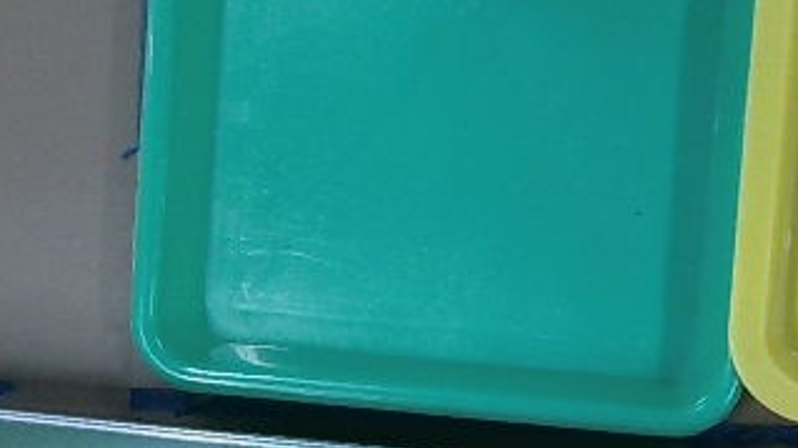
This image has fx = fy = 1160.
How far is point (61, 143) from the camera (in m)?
0.50
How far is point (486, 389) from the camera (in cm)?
47.5
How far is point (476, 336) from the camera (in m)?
0.49
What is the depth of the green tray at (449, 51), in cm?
47.0
